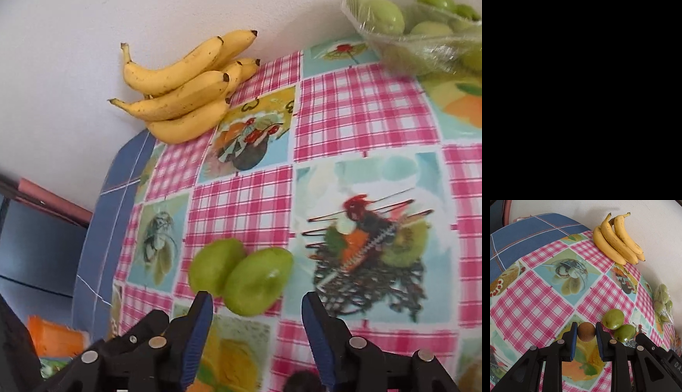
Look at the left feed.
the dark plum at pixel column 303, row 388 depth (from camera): 10.0 cm
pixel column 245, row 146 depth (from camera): 24.9 cm
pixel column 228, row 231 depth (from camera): 21.6 cm
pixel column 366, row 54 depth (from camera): 21.0 cm
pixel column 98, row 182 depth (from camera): 86.2 cm
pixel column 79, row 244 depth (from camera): 115.0 cm
